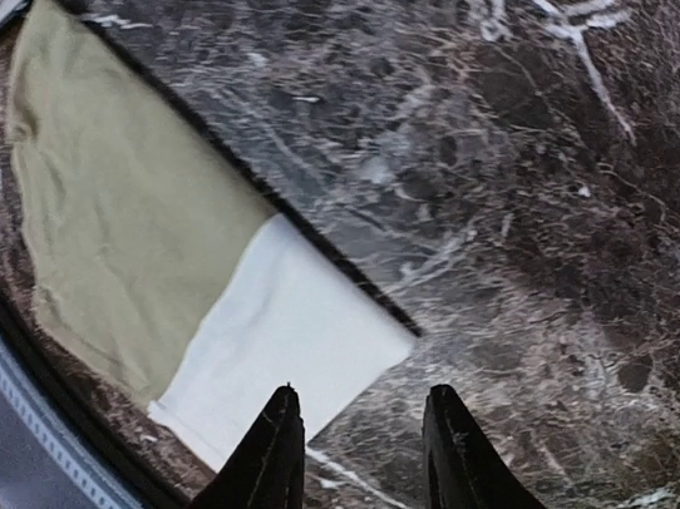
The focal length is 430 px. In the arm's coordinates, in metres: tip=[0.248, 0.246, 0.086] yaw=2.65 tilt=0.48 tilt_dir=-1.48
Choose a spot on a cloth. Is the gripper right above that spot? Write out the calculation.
Cloth: pixel (142, 221)
Going straight down, the gripper lands at: (415, 331)
Error right in the image ≈ -0.136 m
Error up in the image ≈ 0.040 m
Image right, in the arm's axes = (cos(yaw), sin(yaw)) = (cos(2.65), sin(2.65)) = (-0.882, 0.472)
Image up, in the arm's axes = (-sin(yaw), cos(yaw)) = (-0.472, -0.882)
Move = error right × image right + error up × image up = -0.136 × (-0.882, 0.472) + 0.040 × (-0.472, -0.882) = (0.101, -0.099) m
Goal = tip + move = (0.248, 0.246) + (0.101, -0.099) = (0.349, 0.147) m
Distance to move = √(0.101² + (-0.099)²) = 0.141 m
Lined up (within 0.02 m)? 0.141 ≥ 0.02, so no
